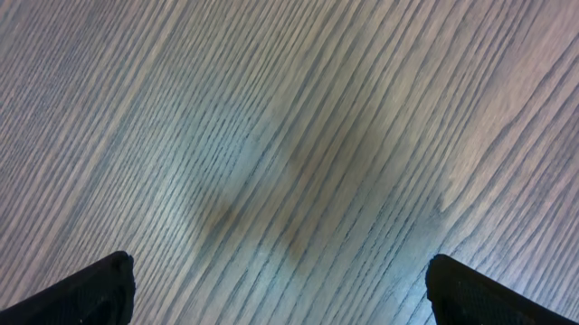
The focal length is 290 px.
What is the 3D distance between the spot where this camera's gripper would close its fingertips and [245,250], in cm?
10.5

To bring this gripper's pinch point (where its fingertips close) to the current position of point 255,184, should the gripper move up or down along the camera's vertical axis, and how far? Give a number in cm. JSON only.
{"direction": "up", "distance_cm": 2.0}

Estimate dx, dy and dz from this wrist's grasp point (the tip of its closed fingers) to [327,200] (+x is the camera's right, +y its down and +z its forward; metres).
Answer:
(0.027, -0.009, 0.099)

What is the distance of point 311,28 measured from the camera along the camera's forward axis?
19.5 centimetres

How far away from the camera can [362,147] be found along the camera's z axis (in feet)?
0.637

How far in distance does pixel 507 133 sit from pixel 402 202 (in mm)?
85

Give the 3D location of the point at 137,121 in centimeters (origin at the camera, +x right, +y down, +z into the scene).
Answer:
(-10.0, -2.7, 19.4)

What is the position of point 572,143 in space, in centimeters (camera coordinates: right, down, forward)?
(19.1, -1.2, 19.5)

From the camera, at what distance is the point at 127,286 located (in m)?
0.090

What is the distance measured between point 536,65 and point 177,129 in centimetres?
24.4

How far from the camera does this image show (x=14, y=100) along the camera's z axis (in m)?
0.194

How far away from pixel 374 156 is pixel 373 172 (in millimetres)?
11

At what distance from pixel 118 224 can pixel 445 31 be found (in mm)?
254

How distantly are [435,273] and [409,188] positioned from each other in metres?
0.111

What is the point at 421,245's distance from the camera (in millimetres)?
194

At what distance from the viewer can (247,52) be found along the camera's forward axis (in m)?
0.194

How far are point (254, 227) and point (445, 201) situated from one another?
128 millimetres

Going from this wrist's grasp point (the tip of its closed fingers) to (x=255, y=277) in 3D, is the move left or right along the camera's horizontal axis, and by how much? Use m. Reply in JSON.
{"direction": "left", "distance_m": 0.020}

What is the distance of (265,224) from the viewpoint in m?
0.193

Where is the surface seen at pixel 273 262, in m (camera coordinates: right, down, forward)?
(-0.009, 0.067, 0.193)

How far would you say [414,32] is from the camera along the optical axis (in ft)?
0.639

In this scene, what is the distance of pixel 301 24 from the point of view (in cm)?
19.5
